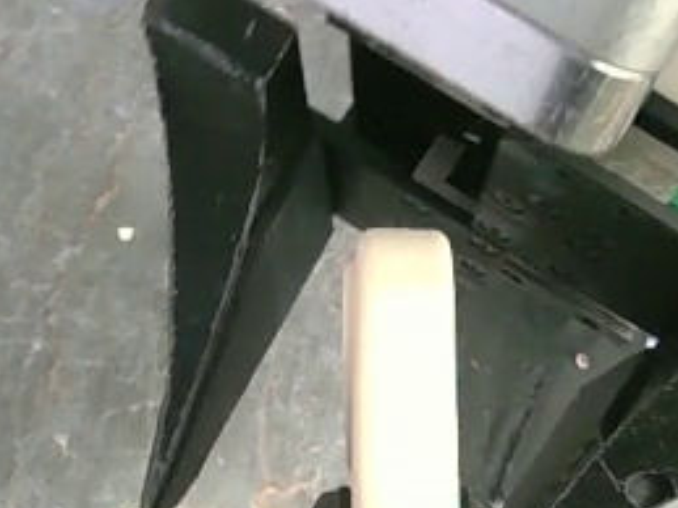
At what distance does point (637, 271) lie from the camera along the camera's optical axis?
0.16 meters

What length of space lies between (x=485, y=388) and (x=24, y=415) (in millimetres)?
220

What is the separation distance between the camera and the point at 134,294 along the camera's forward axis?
0.46 m

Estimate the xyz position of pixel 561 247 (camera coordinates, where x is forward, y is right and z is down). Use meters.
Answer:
(0.174, 0.038, -0.001)

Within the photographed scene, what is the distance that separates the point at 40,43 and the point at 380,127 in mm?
332

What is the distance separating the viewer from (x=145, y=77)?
0.50m

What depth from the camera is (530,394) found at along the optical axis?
0.52m

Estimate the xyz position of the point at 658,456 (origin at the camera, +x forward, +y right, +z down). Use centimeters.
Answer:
(16.3, 5.3, 3.3)

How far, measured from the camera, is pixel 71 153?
47.3cm

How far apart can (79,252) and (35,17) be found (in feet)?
0.38

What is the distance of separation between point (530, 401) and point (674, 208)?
0.38 meters

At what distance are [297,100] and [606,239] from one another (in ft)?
0.18

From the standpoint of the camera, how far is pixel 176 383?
201 mm

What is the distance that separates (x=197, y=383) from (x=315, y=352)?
28.4 centimetres

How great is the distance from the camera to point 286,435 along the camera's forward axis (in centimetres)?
45.9

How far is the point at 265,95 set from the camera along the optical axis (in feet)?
0.50

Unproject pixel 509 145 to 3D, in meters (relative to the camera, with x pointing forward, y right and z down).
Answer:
(0.153, 0.025, -0.016)

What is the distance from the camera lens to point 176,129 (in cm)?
17.1
